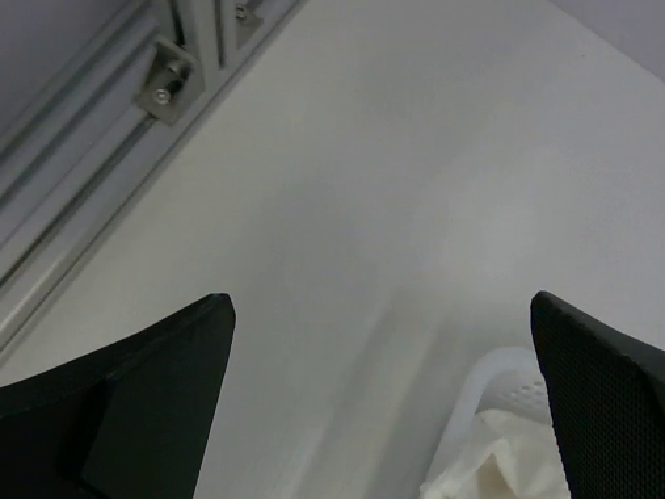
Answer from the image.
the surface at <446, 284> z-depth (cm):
44.0
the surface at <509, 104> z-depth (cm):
49.2
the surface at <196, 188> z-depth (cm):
42.4
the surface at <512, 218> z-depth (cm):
46.5
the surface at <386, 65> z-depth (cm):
47.9
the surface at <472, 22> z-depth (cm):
50.6
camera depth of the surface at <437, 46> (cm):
49.3
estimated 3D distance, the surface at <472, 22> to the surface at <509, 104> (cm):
9.4
